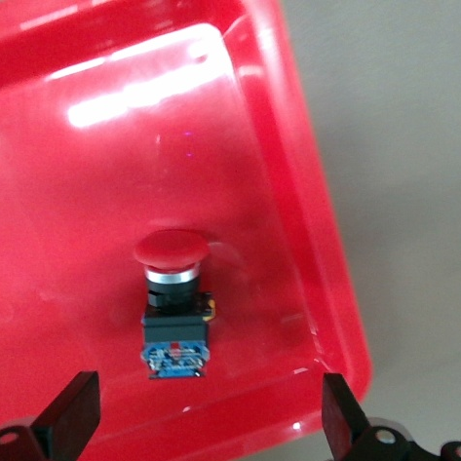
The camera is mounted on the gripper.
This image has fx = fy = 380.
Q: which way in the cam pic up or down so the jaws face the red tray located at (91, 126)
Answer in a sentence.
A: To point straight at the red tray located at (91, 126), the robot's hand shifts in its camera picture up.
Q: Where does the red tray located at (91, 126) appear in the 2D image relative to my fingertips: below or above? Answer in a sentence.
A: In the 2D image, the red tray located at (91, 126) is above the fingertips.
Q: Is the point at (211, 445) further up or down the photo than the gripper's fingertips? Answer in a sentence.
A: In the photo, the point at (211, 445) appears further down.
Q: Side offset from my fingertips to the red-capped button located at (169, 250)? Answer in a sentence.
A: The left-right offset of the red-capped button located at (169, 250) with respect to the end effector is 1 inch to the left.
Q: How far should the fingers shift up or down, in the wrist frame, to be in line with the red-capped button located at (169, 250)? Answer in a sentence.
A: Measured in the wrist cam image, the red-capped button located at (169, 250)'s vertical distance from the end effector's aim line is 2 inches up.
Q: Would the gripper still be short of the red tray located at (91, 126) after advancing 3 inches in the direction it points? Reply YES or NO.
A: NO
